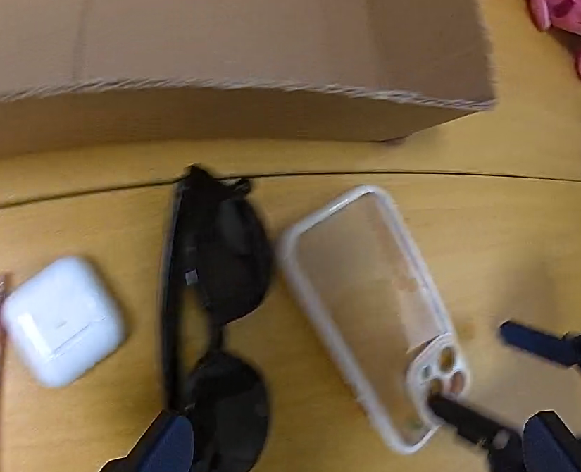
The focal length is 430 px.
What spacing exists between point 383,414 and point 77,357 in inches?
6.49

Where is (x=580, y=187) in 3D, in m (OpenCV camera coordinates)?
(0.299, -0.060, 0.374)

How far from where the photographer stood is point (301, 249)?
0.220 metres

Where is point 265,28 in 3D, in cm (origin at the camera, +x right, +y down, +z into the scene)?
(-1.8, -11.6, 22.0)

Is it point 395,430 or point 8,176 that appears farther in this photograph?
point 395,430

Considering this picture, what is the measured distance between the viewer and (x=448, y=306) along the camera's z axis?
26.4 centimetres

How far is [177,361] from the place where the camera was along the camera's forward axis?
0.182 m

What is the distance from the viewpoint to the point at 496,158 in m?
0.303

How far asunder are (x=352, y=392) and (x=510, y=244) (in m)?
0.176

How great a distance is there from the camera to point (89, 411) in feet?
0.534

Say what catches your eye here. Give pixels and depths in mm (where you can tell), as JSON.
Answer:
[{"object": "cardboard box", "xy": [153, 115], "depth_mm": 154}, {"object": "white earbud case", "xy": [61, 319]}]

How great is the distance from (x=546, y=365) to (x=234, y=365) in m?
0.287

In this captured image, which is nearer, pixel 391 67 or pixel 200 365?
pixel 200 365

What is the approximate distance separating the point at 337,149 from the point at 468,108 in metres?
0.077

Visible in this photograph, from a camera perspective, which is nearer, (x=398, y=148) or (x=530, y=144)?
(x=398, y=148)

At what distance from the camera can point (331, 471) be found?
21.2 centimetres

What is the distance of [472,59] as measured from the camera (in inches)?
8.21

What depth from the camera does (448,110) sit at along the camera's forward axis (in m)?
0.187
